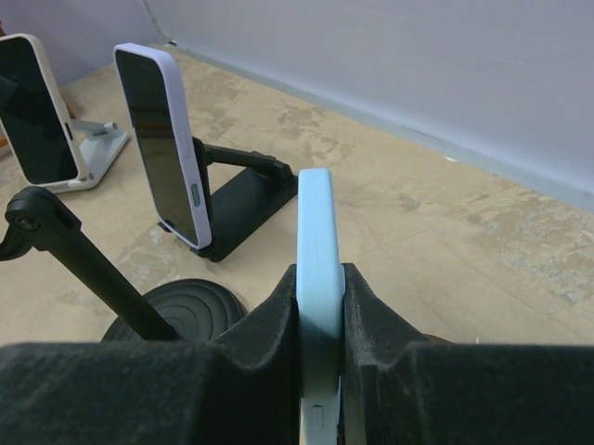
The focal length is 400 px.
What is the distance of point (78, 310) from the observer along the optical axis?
351 millimetres

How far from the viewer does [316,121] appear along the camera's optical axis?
469mm

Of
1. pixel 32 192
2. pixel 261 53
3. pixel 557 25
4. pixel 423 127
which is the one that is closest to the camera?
pixel 32 192

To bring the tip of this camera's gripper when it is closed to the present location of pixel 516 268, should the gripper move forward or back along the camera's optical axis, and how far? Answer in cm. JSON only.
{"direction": "forward", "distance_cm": 12.2}

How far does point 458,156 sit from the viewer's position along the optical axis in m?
0.37

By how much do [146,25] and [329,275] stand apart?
893mm

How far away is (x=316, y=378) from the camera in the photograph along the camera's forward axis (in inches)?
4.20

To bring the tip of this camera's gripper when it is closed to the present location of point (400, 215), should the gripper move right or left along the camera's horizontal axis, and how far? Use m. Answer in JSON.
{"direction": "right", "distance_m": 0.078}

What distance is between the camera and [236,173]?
433 mm

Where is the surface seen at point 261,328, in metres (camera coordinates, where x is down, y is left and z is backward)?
(0.022, 0.007, -0.086)

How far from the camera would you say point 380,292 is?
0.29m

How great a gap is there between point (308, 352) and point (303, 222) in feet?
0.13

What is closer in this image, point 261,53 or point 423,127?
point 423,127

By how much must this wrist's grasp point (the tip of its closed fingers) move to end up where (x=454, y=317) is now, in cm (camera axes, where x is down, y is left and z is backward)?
(4.5, -9.4, -10.9)

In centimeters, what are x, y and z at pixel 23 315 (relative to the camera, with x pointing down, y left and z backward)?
(8.1, 23.6, -36.3)

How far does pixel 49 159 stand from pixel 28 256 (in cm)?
10.8

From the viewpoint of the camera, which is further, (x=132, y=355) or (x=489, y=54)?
(x=489, y=54)

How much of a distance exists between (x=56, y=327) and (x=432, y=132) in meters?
0.39

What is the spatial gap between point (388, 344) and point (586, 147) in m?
0.32

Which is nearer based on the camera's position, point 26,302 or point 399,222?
point 399,222

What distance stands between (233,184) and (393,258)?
184 mm

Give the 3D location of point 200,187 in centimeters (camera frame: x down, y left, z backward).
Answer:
(-2.6, 7.1, -30.5)

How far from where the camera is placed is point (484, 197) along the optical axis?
32.5cm

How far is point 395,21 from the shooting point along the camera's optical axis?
0.37 meters

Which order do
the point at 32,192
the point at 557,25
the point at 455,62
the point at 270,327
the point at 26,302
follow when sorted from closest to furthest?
the point at 270,327, the point at 32,192, the point at 557,25, the point at 455,62, the point at 26,302

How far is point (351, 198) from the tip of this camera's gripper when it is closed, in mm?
220

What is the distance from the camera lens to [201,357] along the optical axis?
0.03 meters
